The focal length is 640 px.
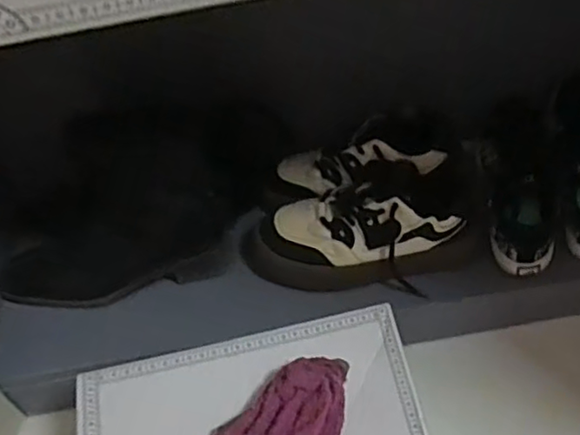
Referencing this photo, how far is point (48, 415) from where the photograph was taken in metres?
0.796

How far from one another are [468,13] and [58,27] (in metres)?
0.568

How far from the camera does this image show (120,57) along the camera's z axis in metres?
0.776

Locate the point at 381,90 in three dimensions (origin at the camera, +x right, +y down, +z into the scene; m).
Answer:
(0.124, -0.163, 0.845)

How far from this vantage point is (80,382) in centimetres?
62.9

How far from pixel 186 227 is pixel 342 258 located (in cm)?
21.6

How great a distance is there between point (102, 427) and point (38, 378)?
0.691 ft

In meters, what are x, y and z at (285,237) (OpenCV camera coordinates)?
(0.001, 0.023, 0.747)

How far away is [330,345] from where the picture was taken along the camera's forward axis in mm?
627

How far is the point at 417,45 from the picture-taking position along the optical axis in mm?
826

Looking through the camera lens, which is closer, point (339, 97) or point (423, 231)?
point (423, 231)

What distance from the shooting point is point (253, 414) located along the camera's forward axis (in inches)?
22.44

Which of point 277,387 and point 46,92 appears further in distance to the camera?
point 46,92

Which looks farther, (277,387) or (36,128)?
(36,128)

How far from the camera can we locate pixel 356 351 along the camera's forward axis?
618mm

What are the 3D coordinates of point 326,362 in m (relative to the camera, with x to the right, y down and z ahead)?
(0.037, 0.135, 0.600)

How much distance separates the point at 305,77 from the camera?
83.6cm

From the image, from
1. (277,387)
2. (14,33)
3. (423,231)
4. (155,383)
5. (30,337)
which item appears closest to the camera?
(14,33)

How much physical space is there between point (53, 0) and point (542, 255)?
54.9 centimetres

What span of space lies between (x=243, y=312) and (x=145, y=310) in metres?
0.113

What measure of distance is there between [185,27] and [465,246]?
15.81 inches

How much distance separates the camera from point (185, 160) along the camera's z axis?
833 millimetres

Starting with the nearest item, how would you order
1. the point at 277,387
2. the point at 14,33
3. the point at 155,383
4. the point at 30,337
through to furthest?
the point at 14,33, the point at 277,387, the point at 155,383, the point at 30,337
